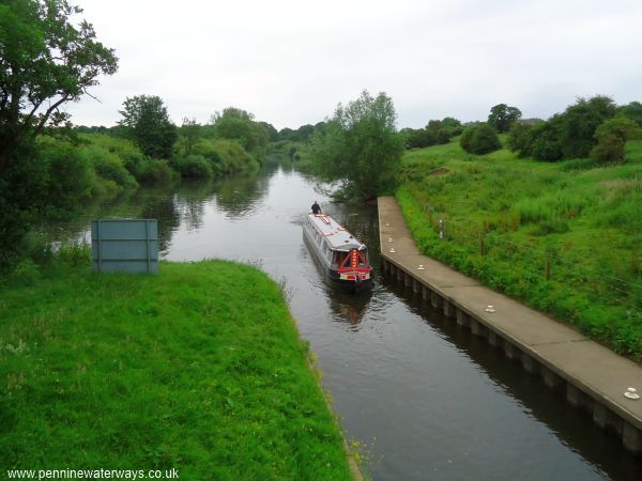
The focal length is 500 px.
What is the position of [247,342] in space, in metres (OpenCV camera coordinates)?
(-1.89, 2.63, 12.88)

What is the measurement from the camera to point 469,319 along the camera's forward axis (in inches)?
734

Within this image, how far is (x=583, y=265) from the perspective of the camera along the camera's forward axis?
18.9 meters

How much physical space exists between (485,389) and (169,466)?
10061 millimetres

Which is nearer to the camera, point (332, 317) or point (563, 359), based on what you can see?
point (563, 359)

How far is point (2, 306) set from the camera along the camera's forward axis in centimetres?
1262

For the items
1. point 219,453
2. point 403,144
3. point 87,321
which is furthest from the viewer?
point 403,144

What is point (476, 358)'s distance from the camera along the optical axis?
16.6 m

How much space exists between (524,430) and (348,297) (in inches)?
444

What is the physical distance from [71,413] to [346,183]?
49.6 m

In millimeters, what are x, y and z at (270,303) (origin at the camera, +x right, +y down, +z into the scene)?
(-1751, 2157, 17234)

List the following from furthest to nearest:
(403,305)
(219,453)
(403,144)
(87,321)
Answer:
(403,144)
(403,305)
(87,321)
(219,453)

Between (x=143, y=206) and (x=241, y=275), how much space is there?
35511 millimetres

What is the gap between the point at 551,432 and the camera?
12.4m

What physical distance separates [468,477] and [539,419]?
3554mm

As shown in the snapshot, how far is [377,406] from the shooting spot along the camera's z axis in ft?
43.5

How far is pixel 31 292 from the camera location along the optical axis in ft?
45.2

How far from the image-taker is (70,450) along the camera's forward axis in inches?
282

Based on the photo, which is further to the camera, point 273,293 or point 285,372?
point 273,293

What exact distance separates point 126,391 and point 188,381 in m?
1.33

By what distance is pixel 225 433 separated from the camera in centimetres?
856

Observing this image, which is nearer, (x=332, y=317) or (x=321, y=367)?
(x=321, y=367)

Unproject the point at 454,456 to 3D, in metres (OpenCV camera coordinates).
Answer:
(2.98, 4.85, 11.20)
